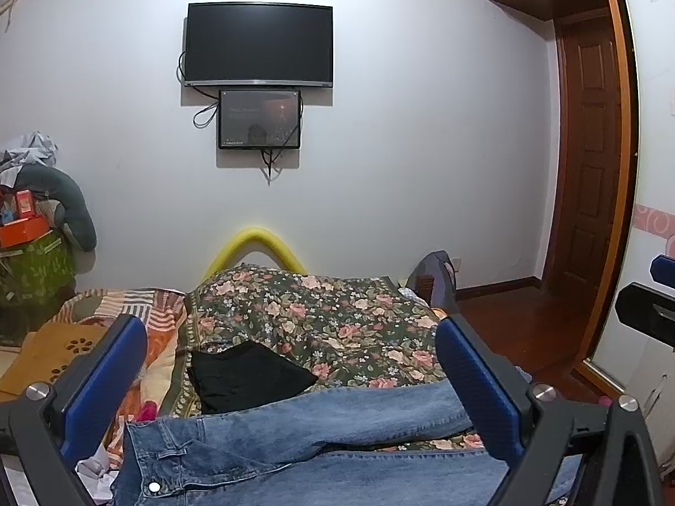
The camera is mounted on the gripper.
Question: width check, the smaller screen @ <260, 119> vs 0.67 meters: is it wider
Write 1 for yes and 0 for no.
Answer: 0

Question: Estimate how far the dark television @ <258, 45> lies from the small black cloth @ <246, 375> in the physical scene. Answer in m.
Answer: 1.47 meters

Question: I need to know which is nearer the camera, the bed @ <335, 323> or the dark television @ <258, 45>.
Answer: the bed

